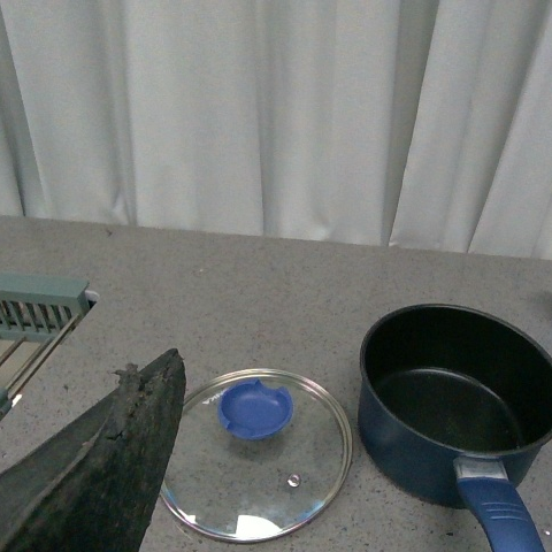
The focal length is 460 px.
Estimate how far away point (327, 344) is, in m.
0.523
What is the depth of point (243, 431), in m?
0.356
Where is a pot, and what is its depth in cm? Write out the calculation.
Location: (462, 401)
Endpoints: (443, 504), (475, 311)
Size in the image = sqrt((475 - 443)^2 + (504 - 311)^2) = 196 px
Real size ≈ 17.6 cm
Distance from the camera = focal length * real size / size in the image = 460 * 17.6 / 196 = 41.3 cm
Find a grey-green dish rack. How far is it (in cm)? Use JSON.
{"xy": [18, 316], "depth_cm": 60.6}
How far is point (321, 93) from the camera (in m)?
0.599
